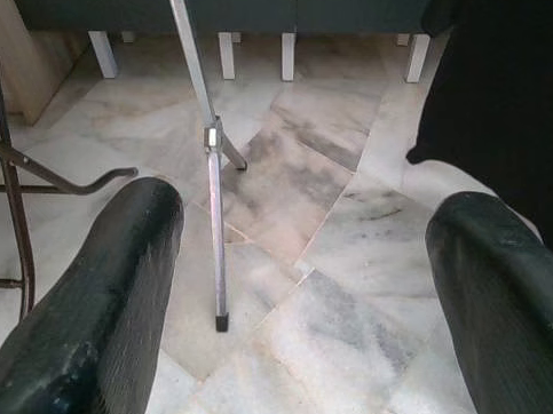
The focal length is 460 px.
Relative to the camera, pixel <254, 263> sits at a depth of 958 millimeters.
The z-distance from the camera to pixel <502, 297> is 74 millimeters.
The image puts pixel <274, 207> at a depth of 1064 millimeters.
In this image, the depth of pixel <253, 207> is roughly 1064 millimeters.
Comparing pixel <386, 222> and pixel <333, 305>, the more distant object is pixel <386, 222>.
